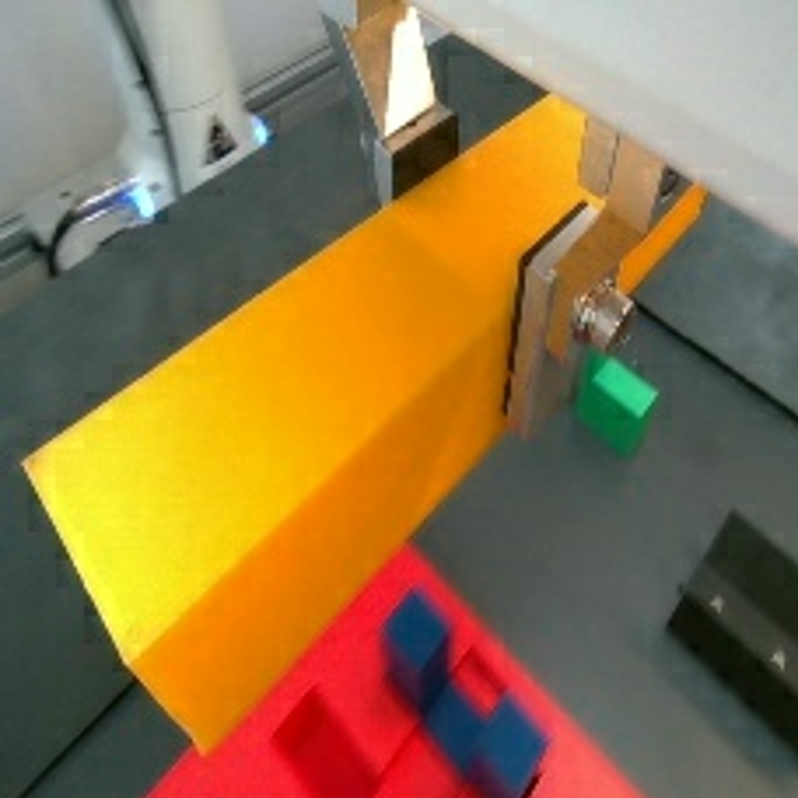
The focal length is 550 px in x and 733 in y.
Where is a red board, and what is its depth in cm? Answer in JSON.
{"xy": [337, 789], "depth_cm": 36.2}
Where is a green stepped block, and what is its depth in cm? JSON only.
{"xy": [614, 404], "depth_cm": 48.6}
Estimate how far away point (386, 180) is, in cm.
14.5
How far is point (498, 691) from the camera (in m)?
0.36
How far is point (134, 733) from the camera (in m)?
0.39
